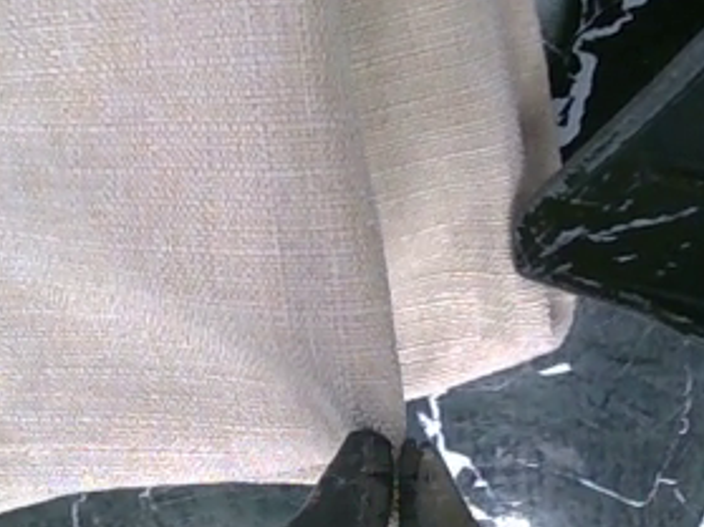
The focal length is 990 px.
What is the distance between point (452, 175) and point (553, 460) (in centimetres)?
7.1

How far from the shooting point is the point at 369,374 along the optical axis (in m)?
0.186

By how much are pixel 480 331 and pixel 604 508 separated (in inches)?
2.32

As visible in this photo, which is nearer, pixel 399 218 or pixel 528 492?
pixel 399 218

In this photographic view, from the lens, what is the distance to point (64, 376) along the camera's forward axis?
0.641 ft

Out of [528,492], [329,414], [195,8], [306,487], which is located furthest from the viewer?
[528,492]

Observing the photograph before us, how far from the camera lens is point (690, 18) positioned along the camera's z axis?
6.86 inches

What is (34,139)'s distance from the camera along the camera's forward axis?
0.586 ft

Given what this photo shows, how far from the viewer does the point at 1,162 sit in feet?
0.591

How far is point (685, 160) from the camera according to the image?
0.141 meters

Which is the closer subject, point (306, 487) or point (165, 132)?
point (306, 487)

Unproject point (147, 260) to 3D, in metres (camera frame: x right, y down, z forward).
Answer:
(-0.038, 0.000, 0.186)

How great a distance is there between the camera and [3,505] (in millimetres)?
206

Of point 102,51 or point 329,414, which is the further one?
point 329,414

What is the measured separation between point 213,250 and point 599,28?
80 millimetres

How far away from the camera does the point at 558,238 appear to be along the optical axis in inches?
6.46

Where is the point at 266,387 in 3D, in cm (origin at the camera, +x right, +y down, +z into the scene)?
(-1.7, 2.4, 19.4)

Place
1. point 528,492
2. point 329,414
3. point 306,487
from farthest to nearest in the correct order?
point 528,492
point 329,414
point 306,487

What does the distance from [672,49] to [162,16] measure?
0.292 feet

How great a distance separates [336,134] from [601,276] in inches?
2.03

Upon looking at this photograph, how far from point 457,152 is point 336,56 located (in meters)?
0.028

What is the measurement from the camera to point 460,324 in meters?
0.191

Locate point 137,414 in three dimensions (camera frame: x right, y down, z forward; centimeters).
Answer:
(-4.3, 3.0, 19.8)
